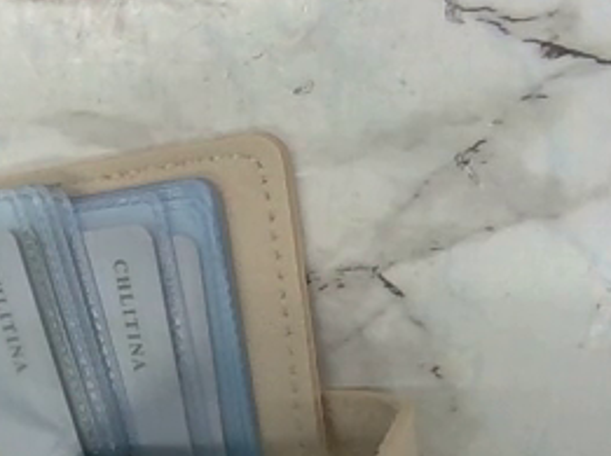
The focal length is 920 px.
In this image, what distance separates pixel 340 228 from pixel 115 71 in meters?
0.042

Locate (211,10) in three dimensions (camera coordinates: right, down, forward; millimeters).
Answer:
(-14, -31, 139)

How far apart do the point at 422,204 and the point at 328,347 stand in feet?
0.085

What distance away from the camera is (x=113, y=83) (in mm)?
143

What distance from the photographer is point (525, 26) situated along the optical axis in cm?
13.4

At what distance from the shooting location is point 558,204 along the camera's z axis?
0.137 m

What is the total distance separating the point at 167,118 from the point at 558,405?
0.073 m

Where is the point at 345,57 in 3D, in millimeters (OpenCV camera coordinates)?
(5, -24, 138)

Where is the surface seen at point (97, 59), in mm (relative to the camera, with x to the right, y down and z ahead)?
(-32, -26, 143)

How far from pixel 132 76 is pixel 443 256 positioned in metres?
0.054

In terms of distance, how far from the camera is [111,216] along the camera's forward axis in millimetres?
142

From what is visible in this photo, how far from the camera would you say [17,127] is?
14.7 cm

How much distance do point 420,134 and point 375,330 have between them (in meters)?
0.030

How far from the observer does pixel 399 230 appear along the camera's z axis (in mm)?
141

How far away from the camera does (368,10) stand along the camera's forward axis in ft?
0.447

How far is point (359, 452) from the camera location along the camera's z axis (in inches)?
5.70

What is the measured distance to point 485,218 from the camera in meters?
0.139

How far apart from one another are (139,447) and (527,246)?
66mm
